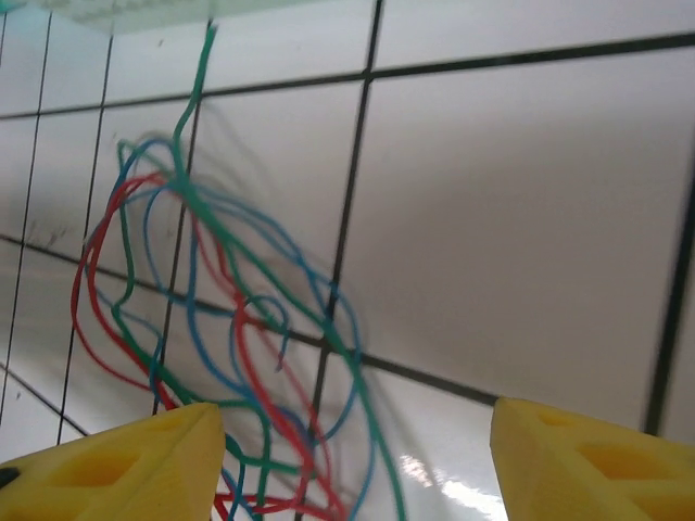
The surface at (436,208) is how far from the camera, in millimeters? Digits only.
137
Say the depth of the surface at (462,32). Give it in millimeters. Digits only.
135
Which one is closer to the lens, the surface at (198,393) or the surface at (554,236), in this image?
surface at (554,236)
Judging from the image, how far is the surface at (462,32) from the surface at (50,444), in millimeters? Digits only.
338
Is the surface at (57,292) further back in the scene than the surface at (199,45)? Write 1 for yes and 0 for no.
1
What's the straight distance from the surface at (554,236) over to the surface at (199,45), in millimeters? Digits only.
192
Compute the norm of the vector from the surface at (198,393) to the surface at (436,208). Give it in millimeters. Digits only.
140
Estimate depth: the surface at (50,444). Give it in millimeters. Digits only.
283
